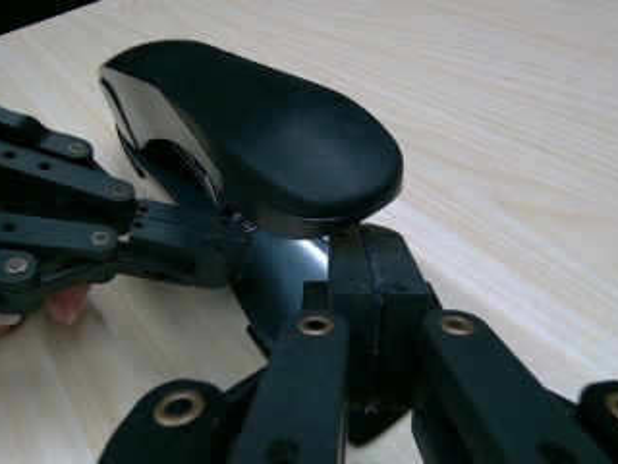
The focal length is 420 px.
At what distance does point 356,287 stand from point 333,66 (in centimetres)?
27.1

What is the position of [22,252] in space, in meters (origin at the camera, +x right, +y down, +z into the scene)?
(-0.079, 0.006, 0.118)

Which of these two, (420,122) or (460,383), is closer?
(460,383)

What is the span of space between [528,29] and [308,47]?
0.564 ft

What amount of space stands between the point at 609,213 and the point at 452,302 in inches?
3.62

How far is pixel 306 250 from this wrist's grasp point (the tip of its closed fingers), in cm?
6.0

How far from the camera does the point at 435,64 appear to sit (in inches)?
11.73

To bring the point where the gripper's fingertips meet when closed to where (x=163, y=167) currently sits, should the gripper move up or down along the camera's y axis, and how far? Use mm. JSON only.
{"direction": "up", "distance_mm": 44}

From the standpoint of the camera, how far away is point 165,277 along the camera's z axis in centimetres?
14.7

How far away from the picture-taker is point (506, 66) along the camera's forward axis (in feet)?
0.94

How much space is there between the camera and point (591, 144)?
0.22 metres

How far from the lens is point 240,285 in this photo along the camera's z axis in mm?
172

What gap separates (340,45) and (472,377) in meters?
0.33

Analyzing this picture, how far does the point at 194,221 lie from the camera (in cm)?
14.6

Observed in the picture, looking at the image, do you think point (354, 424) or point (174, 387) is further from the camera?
point (354, 424)

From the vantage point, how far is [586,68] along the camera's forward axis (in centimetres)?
27.2

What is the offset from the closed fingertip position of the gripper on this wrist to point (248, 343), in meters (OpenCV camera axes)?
(-0.038, 0.037, 0.059)

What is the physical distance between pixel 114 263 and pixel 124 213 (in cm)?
2.0

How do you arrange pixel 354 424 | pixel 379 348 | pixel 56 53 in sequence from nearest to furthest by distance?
pixel 379 348, pixel 354 424, pixel 56 53

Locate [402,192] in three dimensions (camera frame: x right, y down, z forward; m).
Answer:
(0.050, -0.021, 0.220)

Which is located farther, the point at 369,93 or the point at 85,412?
the point at 369,93

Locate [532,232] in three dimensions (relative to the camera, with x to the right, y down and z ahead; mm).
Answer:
(103, 0, 189)

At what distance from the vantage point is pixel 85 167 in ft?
0.49

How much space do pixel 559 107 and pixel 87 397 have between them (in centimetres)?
28.8

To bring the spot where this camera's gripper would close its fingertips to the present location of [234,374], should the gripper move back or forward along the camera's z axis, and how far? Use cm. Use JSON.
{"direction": "forward", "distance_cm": 5.1}

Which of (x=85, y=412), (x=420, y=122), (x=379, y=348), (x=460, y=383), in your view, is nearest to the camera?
(x=460, y=383)

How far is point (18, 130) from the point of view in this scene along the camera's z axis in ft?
0.46
